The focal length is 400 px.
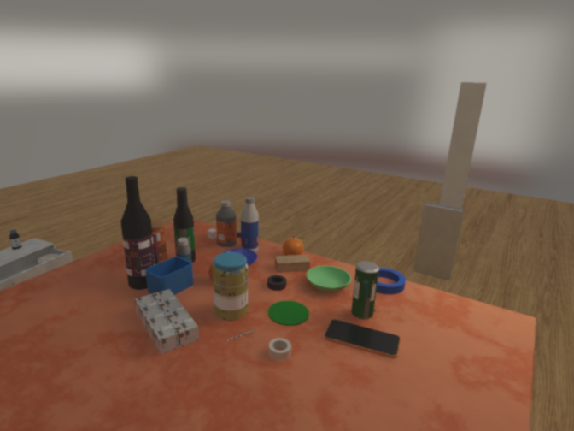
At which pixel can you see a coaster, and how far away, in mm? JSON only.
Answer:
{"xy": [288, 313], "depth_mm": 975}

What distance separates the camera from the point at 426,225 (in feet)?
9.230

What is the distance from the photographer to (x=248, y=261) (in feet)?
4.014

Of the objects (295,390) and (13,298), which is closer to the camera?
(295,390)

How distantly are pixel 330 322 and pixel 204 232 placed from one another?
0.662 meters

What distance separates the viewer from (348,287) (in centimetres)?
110.8

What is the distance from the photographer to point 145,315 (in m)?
0.882

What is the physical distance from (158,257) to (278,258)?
347mm

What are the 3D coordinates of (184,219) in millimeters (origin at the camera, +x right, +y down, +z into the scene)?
(-302, 12, 1150)

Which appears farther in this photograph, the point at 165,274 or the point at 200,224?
the point at 200,224

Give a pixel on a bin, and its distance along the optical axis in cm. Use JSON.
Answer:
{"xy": [172, 280], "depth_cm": 101.8}

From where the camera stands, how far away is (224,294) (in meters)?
0.912

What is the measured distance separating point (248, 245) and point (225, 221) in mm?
109

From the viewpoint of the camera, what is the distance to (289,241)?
1239 millimetres

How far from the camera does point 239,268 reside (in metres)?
0.902

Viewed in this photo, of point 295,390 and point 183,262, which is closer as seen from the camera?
point 295,390

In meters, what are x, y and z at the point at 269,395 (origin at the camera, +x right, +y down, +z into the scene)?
(-0.033, 0.333, 0.735)

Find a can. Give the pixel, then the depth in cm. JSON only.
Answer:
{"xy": [365, 290], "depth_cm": 93.9}

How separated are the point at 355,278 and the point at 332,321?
4.55 inches

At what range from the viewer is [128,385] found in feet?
2.424
